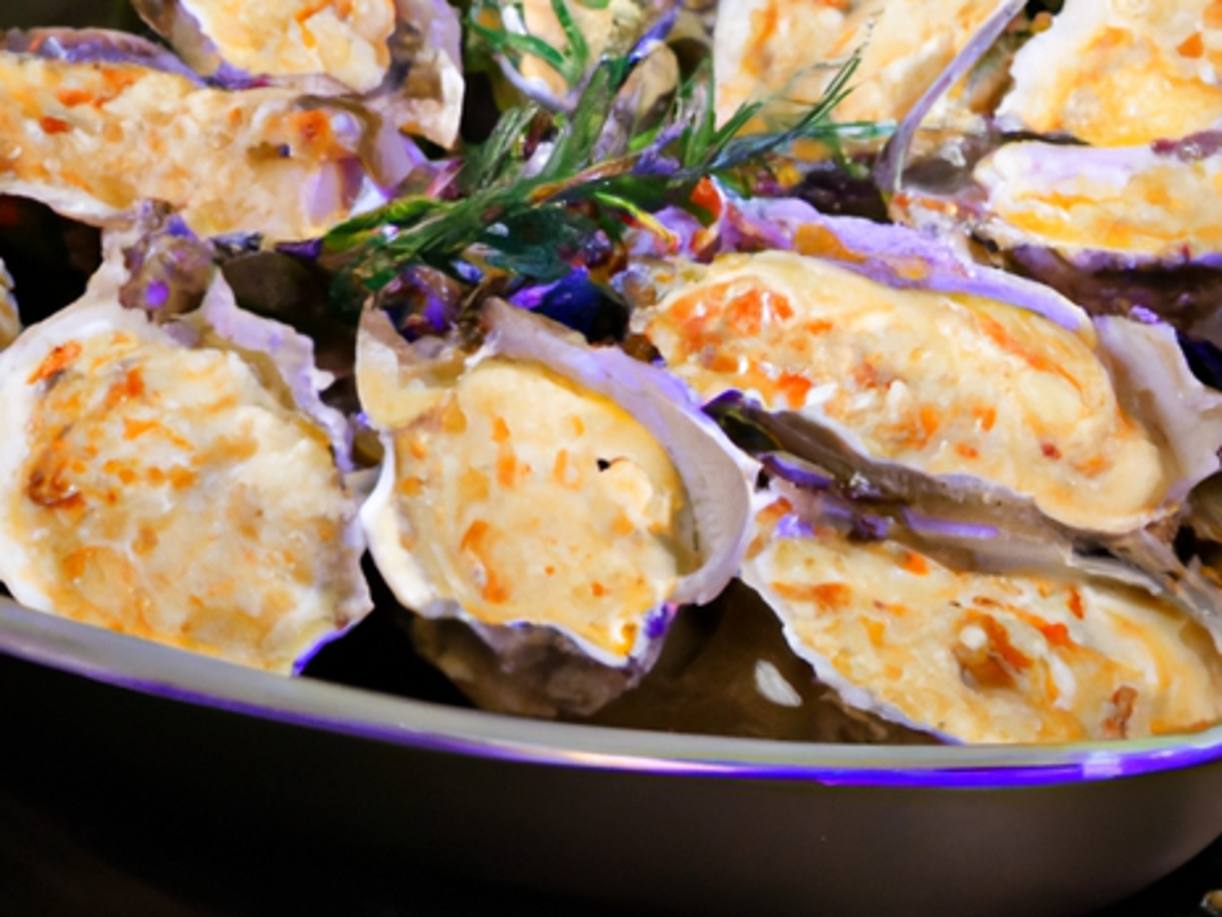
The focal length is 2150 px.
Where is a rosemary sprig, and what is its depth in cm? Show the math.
Location: (564, 183)
Endpoints: (327, 262), (854, 72)
Apparent size = √((854 - 327)² + (262 - 72)²) = 560 px
True size ≈ 9.1 cm
Depth = focal length · true size / apparent size = 2150 · 9.1 / 560 = 34.9 cm
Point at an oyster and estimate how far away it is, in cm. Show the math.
Location: (169, 467)
Endpoints: (53, 320), (312, 652)
Apparent size = √((312 - 53)² + (652 - 320)²) = 421 px
True size ≈ 6.4 cm
Depth = focal length · true size / apparent size = 2150 · 6.4 / 421 = 32.7 cm
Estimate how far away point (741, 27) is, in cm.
40.6
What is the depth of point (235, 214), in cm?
36.7
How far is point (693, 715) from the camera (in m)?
0.314
